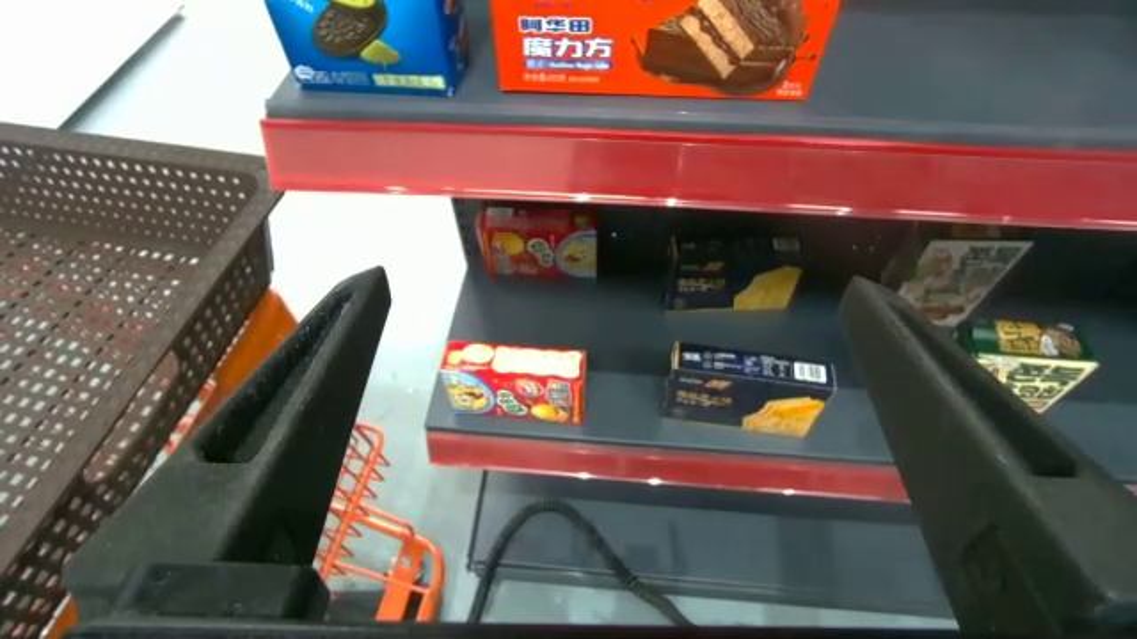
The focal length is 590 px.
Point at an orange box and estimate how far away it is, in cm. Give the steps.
Pixel: (642, 47)
Edges: (496, 49), (823, 49)
Apparent span = 823 - 496 = 327 px
Real span ~ 17.1 cm
Distance = focal length * real span / apparent span = 590 * 17.1 / 327 = 30.9 cm
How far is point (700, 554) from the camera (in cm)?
111.4
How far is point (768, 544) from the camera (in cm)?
112.2
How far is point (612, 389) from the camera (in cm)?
76.6
